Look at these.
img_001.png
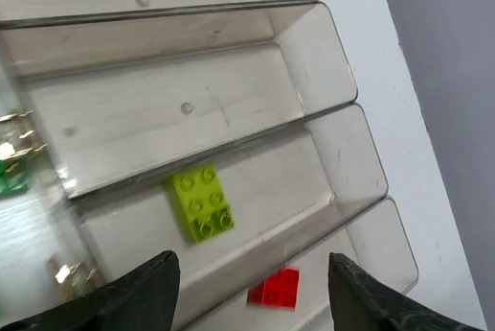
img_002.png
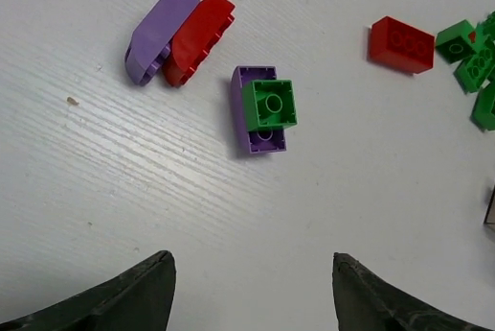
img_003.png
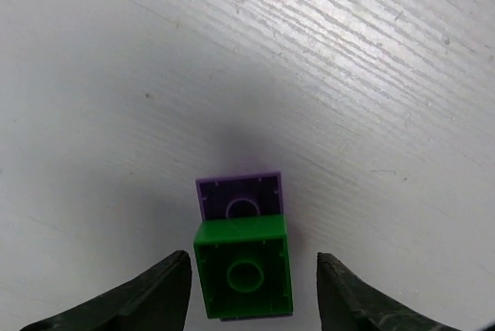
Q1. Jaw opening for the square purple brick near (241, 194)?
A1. 1.5 cm

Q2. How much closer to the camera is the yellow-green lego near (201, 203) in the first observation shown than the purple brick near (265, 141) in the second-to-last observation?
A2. 4.2 cm

